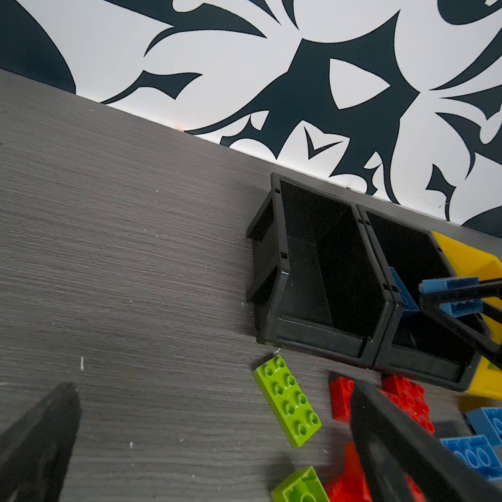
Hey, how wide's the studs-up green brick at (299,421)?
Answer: 1.2 in
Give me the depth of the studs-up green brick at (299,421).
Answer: 9.5 in
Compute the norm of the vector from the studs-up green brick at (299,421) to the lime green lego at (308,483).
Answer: 1.6 in
